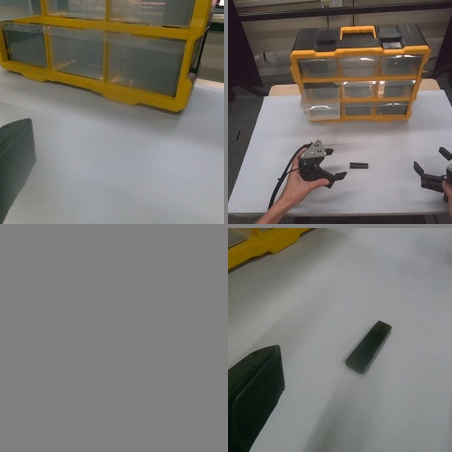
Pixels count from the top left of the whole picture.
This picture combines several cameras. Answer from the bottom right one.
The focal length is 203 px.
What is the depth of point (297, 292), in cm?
23.4
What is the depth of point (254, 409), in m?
0.069
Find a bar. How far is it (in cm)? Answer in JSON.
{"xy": [368, 346], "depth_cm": 18.5}
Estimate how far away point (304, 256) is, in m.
0.285
